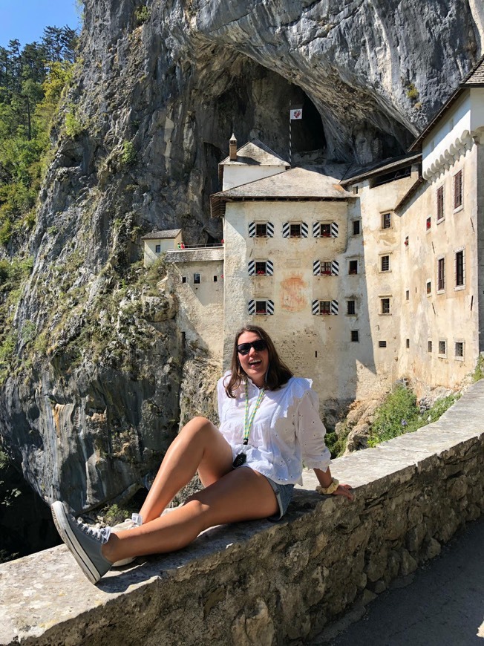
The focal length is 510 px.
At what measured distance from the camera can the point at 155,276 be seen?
1202 inches

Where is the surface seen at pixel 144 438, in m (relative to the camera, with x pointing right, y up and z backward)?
(-5.62, -6.64, -29.42)

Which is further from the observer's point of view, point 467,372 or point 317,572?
point 467,372

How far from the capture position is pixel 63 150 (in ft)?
132

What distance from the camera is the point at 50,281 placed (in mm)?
38750

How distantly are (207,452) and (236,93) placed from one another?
3559cm

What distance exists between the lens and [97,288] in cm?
3341

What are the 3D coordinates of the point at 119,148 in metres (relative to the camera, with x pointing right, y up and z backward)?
(-8.63, 12.29, -35.94)

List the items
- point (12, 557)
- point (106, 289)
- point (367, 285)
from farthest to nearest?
point (12, 557) → point (106, 289) → point (367, 285)

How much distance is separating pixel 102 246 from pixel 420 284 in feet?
75.7

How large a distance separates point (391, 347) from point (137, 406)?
14838 millimetres

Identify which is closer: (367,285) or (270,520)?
(270,520)

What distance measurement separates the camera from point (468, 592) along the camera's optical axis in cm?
338

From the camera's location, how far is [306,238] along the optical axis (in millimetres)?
25469

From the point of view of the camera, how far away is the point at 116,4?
37.8 m

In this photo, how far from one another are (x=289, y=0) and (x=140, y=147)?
1552 centimetres

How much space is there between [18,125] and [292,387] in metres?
66.9

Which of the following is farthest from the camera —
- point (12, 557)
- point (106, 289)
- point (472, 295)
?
point (12, 557)

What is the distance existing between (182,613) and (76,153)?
42182 mm

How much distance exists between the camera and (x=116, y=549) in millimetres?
2430

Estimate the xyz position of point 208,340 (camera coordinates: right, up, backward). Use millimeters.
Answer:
(-1784, -942, -27609)

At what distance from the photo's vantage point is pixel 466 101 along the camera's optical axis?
1410 centimetres

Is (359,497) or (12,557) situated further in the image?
(12,557)
